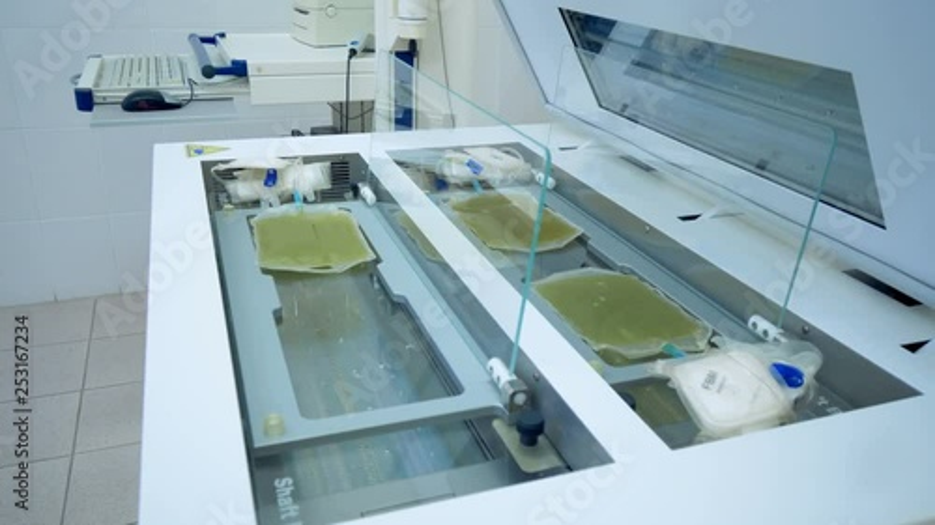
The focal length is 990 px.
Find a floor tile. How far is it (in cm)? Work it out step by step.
Location: (111, 417)
Edges: (75, 451), (141, 387)
Size in pixels = √((141 - 75)² + (451 - 387)²) = 92 px
Physical size ≈ 25.2 cm
Depth = focal length · physical size / size in pixels = 990 · 25.2 / 92 = 271.2 cm
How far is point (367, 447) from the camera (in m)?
1.50
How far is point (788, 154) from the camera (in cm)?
172.8
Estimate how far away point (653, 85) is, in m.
2.04
